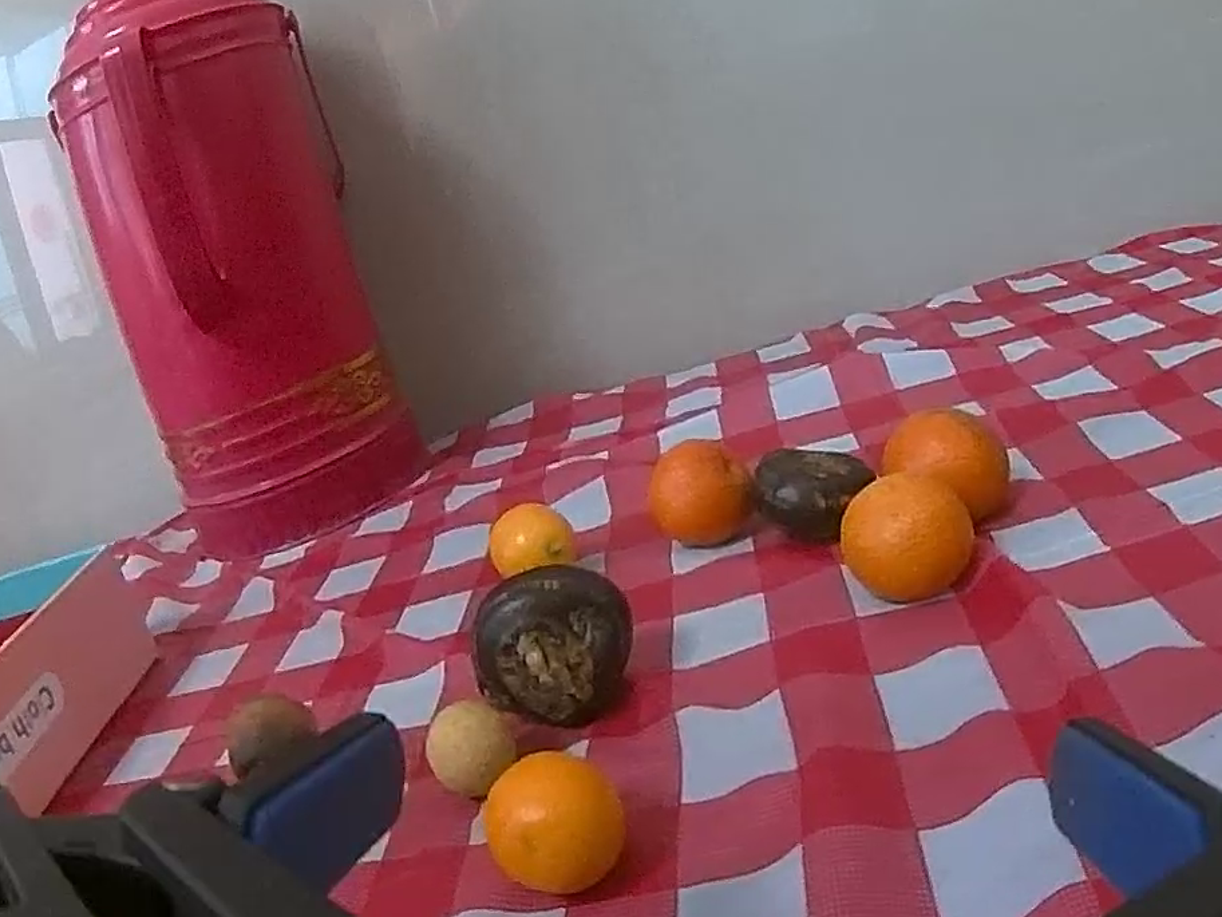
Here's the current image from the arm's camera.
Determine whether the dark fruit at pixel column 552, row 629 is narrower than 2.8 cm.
No.
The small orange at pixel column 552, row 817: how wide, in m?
~0.032 m.
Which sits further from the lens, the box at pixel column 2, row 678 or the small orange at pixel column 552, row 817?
The box.
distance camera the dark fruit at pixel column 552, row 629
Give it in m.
~0.270 m.
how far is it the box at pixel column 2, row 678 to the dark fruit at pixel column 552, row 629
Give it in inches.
~8.9 in.
